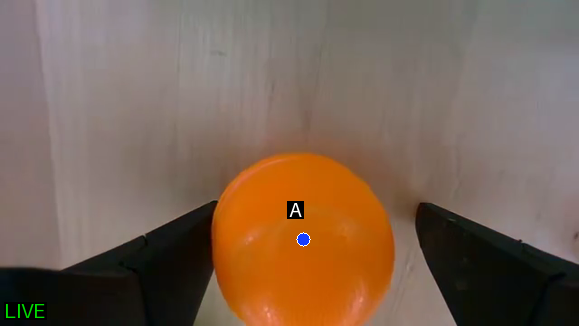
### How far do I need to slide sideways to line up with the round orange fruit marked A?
Left by 7 millimeters.

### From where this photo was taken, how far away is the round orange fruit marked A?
77 millimeters.

